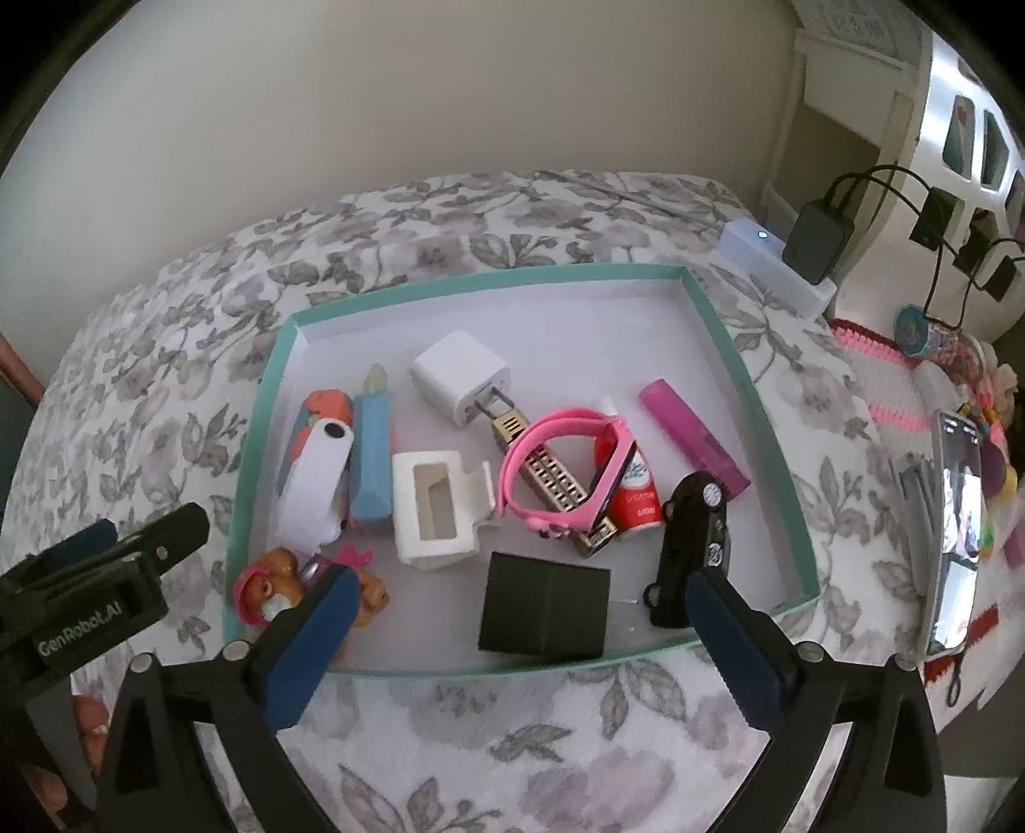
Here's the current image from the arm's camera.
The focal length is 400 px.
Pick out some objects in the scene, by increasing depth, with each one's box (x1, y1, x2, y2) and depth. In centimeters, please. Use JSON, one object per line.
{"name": "black box", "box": [478, 552, 611, 659], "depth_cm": 14.9}
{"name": "white plastic holder", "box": [277, 418, 354, 555], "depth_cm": 15.2}
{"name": "small toy figurine", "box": [233, 544, 390, 627], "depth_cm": 15.2}
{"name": "red and white tube", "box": [594, 397, 663, 535], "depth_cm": 17.1}
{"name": "white plastic holder", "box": [392, 450, 496, 570], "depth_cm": 17.5}
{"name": "pink wristband", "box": [496, 408, 636, 538], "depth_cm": 17.5}
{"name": "white power adapter", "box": [410, 331, 511, 427], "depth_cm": 20.6}
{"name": "shallow white tray", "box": [227, 265, 819, 674], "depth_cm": 24.8}
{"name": "white plastic holder", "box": [718, 217, 837, 320], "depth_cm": 27.0}

